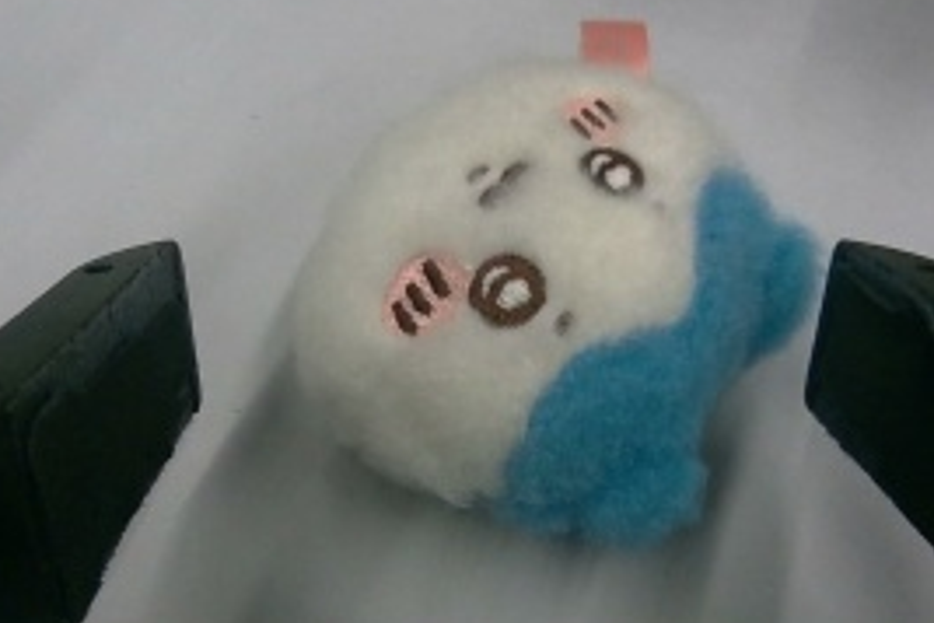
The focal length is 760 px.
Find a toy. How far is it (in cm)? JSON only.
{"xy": [533, 309], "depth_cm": 8.1}
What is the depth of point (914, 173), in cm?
13.0
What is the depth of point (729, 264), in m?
0.09
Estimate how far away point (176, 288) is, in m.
0.09
